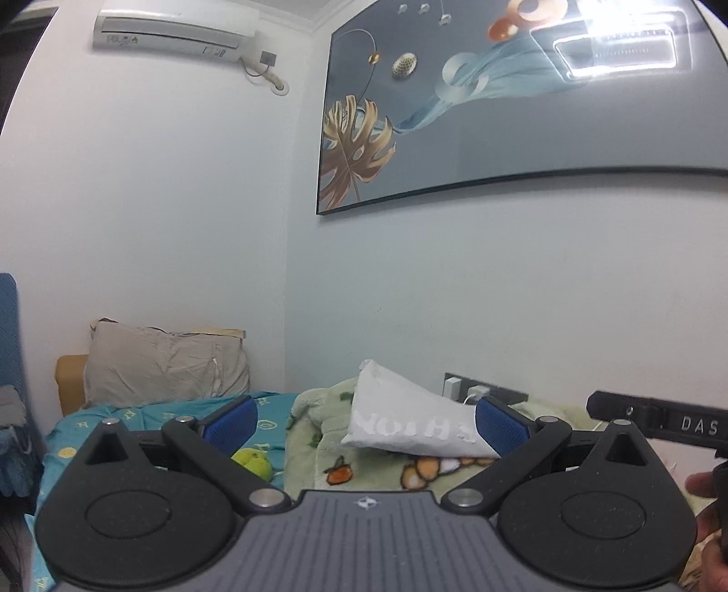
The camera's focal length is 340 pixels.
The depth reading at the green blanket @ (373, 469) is 49.6 cm.
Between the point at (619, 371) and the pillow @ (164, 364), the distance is 144.5 cm.
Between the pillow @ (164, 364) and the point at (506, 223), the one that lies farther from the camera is the pillow @ (164, 364).
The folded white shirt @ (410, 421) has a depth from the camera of 47.7 cm.
